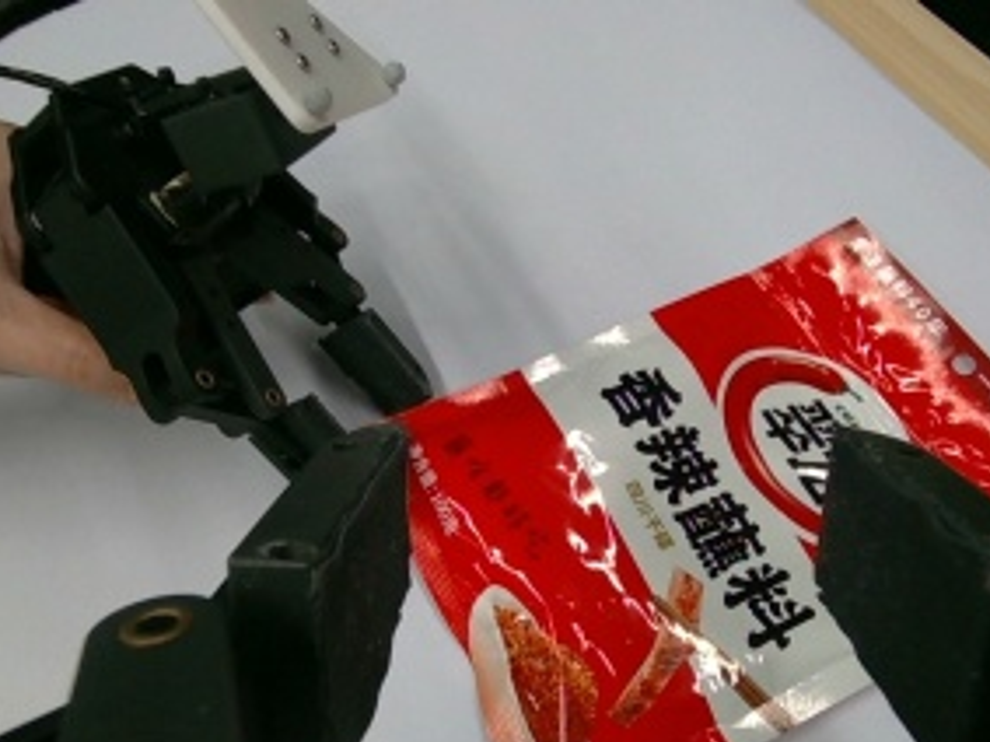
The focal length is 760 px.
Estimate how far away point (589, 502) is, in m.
0.260
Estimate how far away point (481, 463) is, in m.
0.267
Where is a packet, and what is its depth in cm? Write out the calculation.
Location: (617, 470)
Endpoints: (635, 324), (845, 696)
Span in the image = √((845 − 635)² + (696 − 324)²) = 427 px
True span ≈ 15.2 cm
Distance from the camera = focal length × true span ÷ span in the image = 760 × 15.2 ÷ 427 = 27.1 cm
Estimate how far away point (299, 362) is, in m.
0.304
